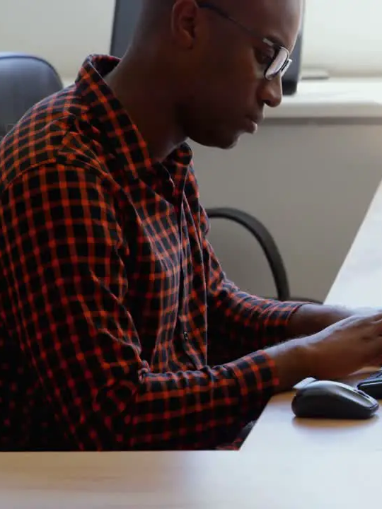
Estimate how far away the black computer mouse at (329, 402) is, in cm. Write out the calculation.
Edge pixels: (292, 400), (378, 404)
Actual size ≈ 11.2 cm
Size in pixels = √((378 - 292)² + (404 - 400)²) = 86 px
Focal length ≈ 2470 px
Depth = focal length × actual size / size in pixels = 2470 × 11.2 / 86 = 321.7 cm
